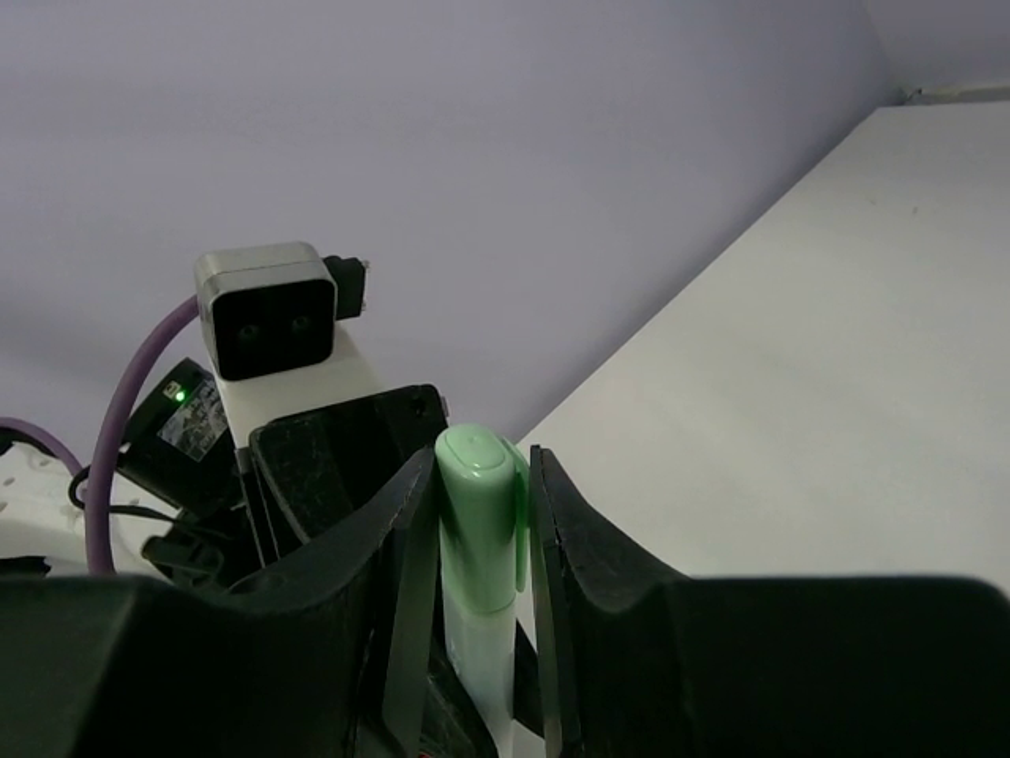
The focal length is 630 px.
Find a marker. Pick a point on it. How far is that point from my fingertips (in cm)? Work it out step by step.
Where the fingertips would meet: at (486, 464), depth ≈ 14.9 cm
Marker: at (485, 474), depth ≈ 13.5 cm
Ahead = object depth − fingertip depth = 13.5 − 14.9 = -1.4 cm
Right of the fingertips ≈ 0.0 cm
Down from the fingertips ≈ 0.0 cm
Total distance = √(ahead² + right² + down²) = √((-1.4)² + 0.0² + 0.0²) = 1.4 cm
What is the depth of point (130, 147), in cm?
56.8
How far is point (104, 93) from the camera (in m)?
0.55
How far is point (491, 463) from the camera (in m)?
0.14
